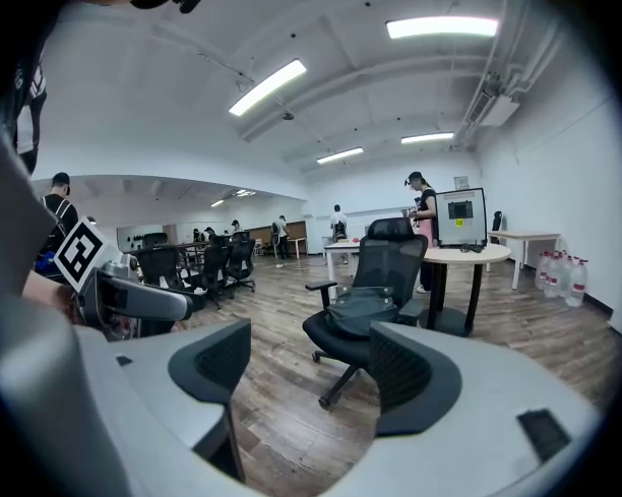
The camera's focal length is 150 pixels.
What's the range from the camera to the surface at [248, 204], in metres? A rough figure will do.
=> Its depth is about 5.50 m.
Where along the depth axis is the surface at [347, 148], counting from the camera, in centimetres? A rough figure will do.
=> The camera is 387 cm from the surface at [347, 148].
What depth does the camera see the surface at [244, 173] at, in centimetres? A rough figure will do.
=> Depth: 327 cm.
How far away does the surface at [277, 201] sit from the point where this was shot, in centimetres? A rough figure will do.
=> Depth: 572 cm.
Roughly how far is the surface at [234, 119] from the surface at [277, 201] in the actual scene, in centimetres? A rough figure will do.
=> Close to 342 cm.
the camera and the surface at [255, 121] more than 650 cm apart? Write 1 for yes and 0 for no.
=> 0
